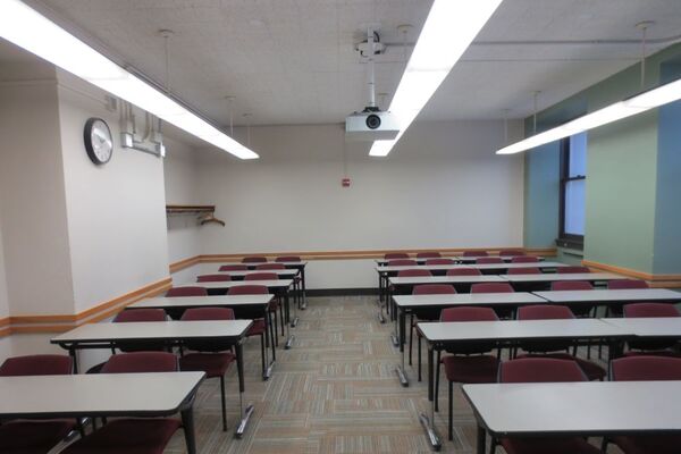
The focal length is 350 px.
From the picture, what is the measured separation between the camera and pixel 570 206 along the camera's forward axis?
6.54m

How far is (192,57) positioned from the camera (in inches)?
140

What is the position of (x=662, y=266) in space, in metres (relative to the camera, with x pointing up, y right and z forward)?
(-0.45, 3.68, 4.02)

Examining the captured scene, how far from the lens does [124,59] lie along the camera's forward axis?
11.6 ft

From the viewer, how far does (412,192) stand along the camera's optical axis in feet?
22.9

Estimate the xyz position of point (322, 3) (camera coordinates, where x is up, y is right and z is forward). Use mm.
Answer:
(1688, -133, 2662)

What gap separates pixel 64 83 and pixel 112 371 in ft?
8.73

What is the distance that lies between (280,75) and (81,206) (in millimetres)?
2503

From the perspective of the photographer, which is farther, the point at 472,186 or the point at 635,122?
the point at 472,186

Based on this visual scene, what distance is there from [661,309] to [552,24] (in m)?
2.64

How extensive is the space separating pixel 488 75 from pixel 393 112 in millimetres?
1881

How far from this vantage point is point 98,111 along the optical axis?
3.69 m

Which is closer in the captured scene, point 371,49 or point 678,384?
point 678,384

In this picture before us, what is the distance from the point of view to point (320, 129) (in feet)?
22.6

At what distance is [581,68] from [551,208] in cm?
312

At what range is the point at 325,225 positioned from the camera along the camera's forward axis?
7.03 meters

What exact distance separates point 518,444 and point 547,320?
1.37 meters

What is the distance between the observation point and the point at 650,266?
405cm

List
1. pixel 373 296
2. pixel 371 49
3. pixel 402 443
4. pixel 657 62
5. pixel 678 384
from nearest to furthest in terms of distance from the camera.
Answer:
pixel 678 384, pixel 402 443, pixel 371 49, pixel 657 62, pixel 373 296

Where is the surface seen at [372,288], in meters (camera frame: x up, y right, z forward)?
(-1.25, 0.65, 7.09)

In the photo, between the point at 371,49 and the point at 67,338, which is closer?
the point at 67,338

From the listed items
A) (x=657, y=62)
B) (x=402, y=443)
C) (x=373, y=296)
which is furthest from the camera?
(x=373, y=296)

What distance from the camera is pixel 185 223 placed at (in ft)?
21.0
